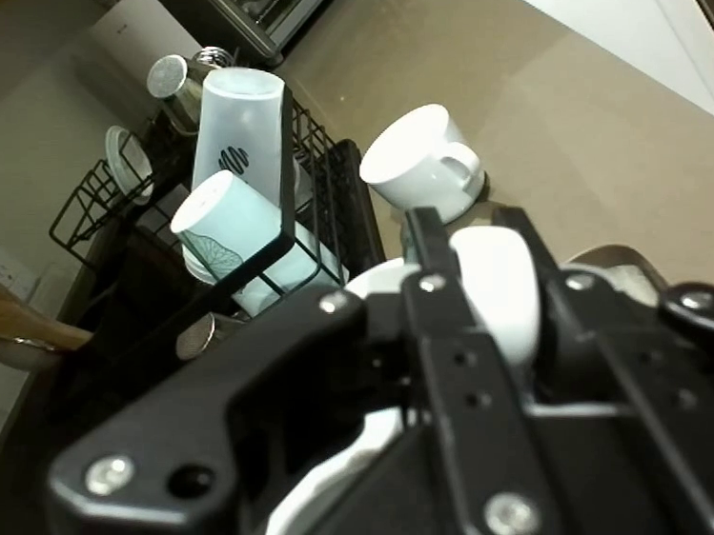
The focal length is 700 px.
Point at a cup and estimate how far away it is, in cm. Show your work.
Location: (422, 169)
Endpoints: (389, 125), (460, 215)
Size in the image = sqrt((460 - 389)**2 + (215 - 125)**2) = 115 px
Real size ~ 9.8 cm
Distance from the camera = focal length * real size / size in the image = 700 * 9.8 / 115 = 59.7 cm
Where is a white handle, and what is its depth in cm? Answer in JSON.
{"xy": [457, 152], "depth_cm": 54.2}
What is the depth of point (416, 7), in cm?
111.6
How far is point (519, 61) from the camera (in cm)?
71.9
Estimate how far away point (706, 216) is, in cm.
40.8
